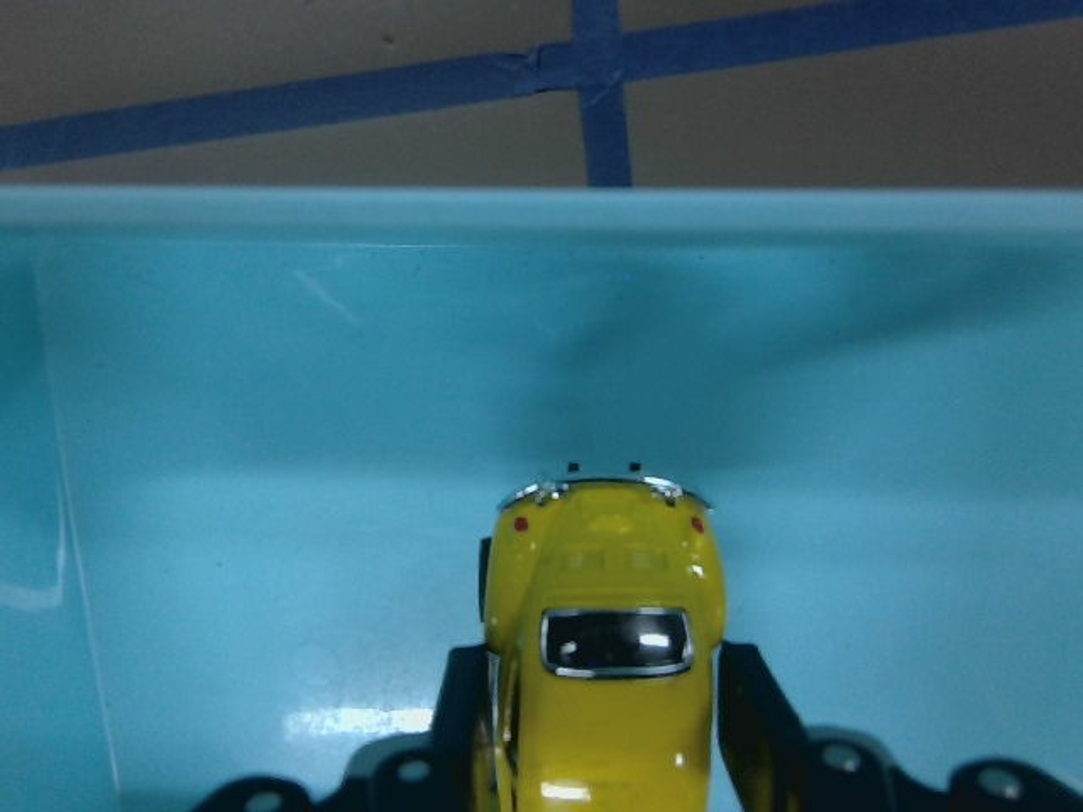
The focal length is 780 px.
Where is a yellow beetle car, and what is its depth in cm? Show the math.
Position in the image: (599, 587)
Edge pixels: (486, 643), (718, 643)
Size in pixels = 718 − 486 = 232 px
Real size ≈ 4.3 cm
Depth = focal length × real size ÷ size in pixels = 780 × 4.3 ÷ 232 = 14.5 cm
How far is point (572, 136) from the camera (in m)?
0.176
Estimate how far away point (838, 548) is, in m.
0.192
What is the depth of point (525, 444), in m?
0.190
